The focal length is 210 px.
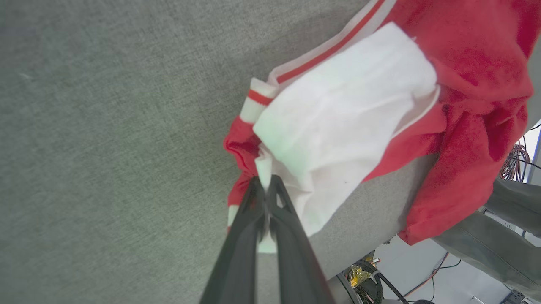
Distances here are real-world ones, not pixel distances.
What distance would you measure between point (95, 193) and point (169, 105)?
0.185 feet

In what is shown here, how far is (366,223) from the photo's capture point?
19.9 cm

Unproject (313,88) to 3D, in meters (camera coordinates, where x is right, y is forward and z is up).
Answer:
(0.019, 0.091, 0.025)

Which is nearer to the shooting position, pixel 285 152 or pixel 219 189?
pixel 285 152

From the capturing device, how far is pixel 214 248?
0.444 ft

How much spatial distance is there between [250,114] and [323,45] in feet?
0.18

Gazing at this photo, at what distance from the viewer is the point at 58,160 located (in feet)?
0.29

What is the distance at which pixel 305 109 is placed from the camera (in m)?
0.09

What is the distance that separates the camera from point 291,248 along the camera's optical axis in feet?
0.21

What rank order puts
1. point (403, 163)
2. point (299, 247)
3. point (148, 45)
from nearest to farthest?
point (299, 247) < point (148, 45) < point (403, 163)

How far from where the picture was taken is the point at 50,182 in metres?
0.09

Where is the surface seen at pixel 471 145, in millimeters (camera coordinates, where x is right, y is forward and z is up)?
(157, 154, 0)

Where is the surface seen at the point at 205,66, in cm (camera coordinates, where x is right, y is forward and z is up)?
(-3.0, 9.6, 3.7)

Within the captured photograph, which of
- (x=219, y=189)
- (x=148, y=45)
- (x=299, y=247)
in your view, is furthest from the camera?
(x=219, y=189)

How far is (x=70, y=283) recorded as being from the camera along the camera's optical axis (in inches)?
4.31

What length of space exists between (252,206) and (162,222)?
6.7 cm

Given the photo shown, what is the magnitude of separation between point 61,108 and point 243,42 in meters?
0.08

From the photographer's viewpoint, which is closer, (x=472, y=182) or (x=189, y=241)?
(x=189, y=241)

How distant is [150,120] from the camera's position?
96 mm

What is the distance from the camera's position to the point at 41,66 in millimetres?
76

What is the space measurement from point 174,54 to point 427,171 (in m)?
0.24

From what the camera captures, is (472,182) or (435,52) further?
(472,182)

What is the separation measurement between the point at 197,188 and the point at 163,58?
0.07 m
